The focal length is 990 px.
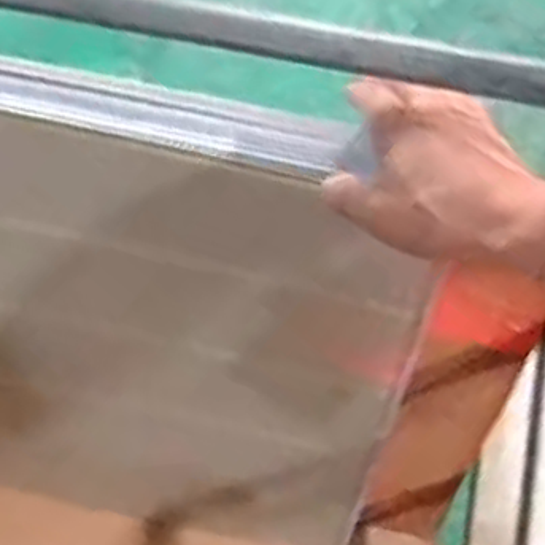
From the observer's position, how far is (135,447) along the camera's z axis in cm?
92.2

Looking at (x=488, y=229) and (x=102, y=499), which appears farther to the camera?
(x=102, y=499)

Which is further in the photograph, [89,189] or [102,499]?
[102,499]

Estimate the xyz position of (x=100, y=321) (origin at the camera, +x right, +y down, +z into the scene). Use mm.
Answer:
(-138, 39, 791)

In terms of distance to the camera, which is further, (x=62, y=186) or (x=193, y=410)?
(x=193, y=410)

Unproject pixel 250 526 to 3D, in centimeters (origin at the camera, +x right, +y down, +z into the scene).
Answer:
(-2.3, 25.8, 100.9)

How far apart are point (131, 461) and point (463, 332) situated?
0.354 m

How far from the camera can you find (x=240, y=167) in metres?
0.624

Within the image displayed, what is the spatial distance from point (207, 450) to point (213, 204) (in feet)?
1.104

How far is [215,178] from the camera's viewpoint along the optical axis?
0.631 m

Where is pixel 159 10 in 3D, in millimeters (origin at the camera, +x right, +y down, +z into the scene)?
(-61, -141, 529)

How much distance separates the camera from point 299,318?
2.440 ft

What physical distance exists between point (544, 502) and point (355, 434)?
17.6 cm

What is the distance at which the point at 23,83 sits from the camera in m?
0.644

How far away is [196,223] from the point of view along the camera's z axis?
2.206 ft

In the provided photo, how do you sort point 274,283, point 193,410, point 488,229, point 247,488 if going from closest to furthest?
point 488,229, point 274,283, point 193,410, point 247,488

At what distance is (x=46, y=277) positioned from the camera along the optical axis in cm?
75.7

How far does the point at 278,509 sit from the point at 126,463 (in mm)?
157

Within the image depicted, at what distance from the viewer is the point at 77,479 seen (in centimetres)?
98.2

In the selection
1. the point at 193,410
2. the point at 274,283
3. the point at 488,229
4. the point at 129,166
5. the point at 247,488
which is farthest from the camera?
the point at 247,488

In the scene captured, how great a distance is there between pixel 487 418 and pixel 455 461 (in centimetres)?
6.9

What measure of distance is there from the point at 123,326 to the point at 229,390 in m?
0.111

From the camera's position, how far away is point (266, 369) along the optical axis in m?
0.804
